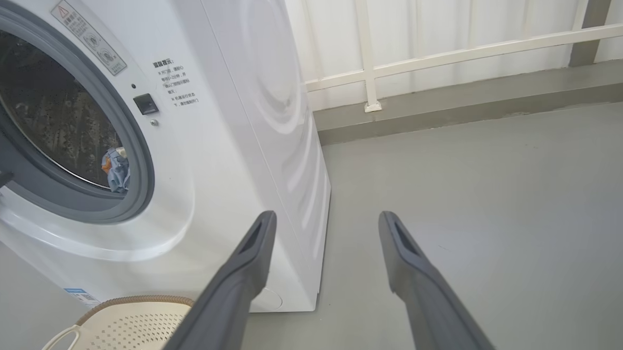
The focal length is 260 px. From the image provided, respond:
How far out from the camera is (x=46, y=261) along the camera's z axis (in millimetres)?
498

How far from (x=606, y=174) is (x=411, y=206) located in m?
0.47

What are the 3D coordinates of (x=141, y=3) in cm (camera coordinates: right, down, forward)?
(-14.6, -14.7, 21.8)

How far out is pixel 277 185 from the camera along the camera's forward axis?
38.1cm

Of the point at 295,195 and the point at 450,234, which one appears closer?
the point at 295,195

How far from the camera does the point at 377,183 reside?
767 mm

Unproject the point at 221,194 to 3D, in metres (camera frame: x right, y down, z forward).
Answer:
(-0.114, 0.025, 0.330)

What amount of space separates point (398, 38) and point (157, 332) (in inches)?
43.88

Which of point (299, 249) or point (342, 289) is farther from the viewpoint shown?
point (342, 289)

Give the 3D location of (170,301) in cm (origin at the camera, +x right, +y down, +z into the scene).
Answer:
(-25.2, 22.6, 45.8)

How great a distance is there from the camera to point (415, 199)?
2.204 feet

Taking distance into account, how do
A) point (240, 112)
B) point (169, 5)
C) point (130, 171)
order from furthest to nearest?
point (130, 171) → point (240, 112) → point (169, 5)

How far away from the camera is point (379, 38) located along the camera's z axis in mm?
930

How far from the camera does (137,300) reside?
1.566ft

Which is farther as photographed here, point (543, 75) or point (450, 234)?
point (543, 75)

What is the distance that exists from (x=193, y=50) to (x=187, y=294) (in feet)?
1.48

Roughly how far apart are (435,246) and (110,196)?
2.089 feet

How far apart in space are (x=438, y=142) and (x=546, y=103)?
397mm

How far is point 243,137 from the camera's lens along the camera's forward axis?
0.31 meters

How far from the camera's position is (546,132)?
2.447ft

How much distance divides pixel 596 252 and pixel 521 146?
38.8 centimetres

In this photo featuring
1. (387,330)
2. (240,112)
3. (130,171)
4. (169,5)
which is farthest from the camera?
(387,330)

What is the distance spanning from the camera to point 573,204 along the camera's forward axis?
0.53 m
